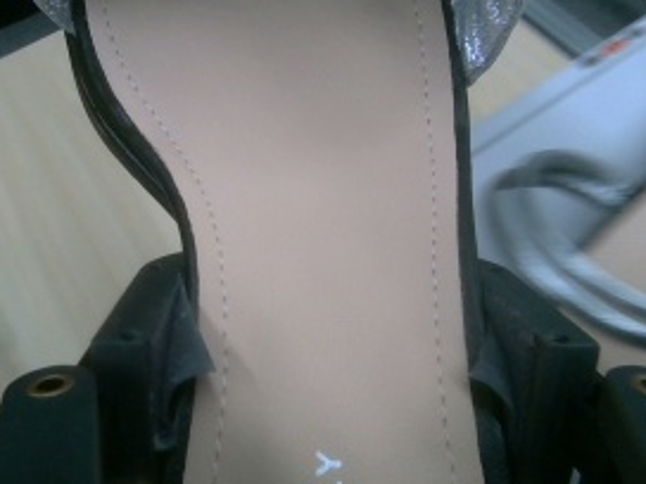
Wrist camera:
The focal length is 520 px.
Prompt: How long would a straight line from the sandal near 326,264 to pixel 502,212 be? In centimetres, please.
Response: It comes to 31.7 cm.

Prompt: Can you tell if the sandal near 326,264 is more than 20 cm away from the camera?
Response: Nope

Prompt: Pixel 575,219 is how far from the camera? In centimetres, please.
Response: Around 37.8 cm.

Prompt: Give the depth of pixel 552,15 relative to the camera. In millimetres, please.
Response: I'd estimate 468 mm.

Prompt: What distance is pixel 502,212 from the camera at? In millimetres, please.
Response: Around 378 mm.

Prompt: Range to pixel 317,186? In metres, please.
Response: Maybe 0.092 m.

